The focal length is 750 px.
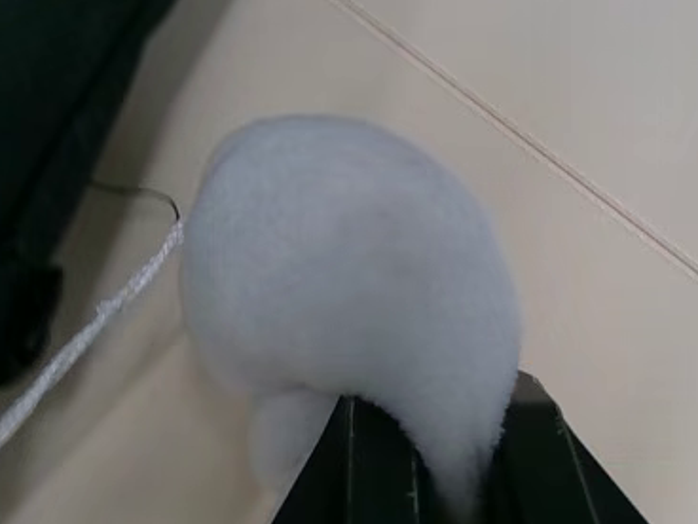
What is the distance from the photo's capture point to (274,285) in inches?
3.30

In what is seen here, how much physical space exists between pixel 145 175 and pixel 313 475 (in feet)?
0.287

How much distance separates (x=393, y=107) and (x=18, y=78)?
0.092 metres

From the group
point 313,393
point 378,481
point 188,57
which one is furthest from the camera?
point 188,57

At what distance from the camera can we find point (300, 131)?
0.298ft

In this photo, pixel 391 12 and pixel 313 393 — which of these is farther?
pixel 391 12

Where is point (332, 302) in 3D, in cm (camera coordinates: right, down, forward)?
(-0.2, 0.5, 8.0)

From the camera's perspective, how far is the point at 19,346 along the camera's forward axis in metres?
0.118

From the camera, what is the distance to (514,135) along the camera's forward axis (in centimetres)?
18.9

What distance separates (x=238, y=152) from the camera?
0.093 metres

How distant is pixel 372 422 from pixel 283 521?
0.013m

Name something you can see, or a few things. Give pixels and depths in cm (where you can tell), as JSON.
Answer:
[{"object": "white fluffy toy", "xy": [348, 297], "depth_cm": 7.9}, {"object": "thin white cord", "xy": [57, 369]}]

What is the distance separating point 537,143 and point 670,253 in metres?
0.045

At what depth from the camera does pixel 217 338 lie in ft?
0.304

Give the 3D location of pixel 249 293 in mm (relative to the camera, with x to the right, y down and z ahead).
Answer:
(-11, 4, 86)

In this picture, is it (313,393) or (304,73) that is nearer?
(313,393)

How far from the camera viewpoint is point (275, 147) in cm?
8.9

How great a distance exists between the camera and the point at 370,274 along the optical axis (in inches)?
3.11
